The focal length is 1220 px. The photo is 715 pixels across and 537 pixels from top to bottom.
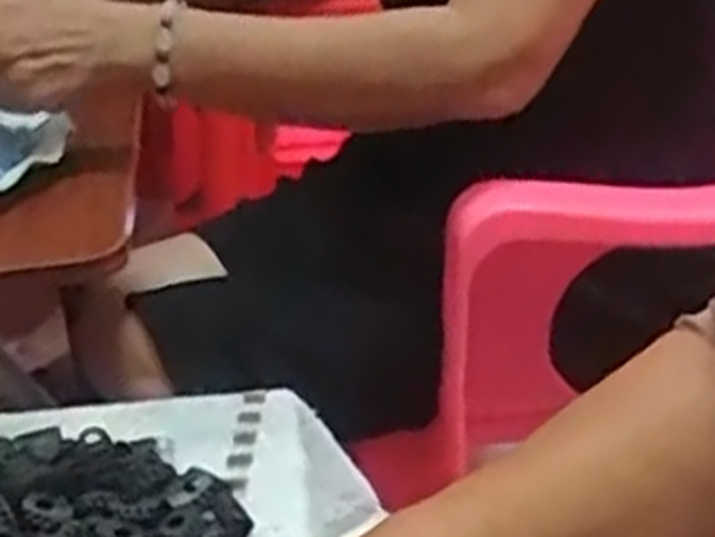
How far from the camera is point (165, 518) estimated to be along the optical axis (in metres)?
0.47

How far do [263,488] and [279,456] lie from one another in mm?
28

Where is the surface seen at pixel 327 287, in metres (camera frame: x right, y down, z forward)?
(-0.023, 0.014, 0.911)

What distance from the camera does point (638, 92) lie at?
0.91 meters

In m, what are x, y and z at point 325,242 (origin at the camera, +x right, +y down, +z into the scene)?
(-0.024, -0.019, 0.921)

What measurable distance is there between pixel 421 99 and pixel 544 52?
79mm

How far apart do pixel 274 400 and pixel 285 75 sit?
0.25 meters

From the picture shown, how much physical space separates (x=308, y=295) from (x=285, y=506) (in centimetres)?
40.7

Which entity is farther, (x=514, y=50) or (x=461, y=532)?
(x=514, y=50)

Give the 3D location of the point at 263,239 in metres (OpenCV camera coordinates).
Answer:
(-0.071, -0.022, 0.921)

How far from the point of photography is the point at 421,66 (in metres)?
0.76

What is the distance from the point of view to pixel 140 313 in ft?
2.65

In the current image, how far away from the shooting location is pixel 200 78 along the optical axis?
29.69 inches

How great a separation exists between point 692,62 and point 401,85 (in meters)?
0.27

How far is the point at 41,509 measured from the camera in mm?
483

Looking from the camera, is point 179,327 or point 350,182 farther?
point 350,182

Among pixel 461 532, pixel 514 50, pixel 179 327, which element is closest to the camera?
pixel 461 532

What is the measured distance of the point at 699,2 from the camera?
88.6 cm

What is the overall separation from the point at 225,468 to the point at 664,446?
0.22 m

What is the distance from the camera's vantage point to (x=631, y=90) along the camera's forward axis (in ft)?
2.96

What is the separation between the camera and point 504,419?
87.2 centimetres

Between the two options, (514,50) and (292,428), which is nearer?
(292,428)

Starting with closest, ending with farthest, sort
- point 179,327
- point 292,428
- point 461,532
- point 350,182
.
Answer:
point 461,532 < point 292,428 < point 179,327 < point 350,182
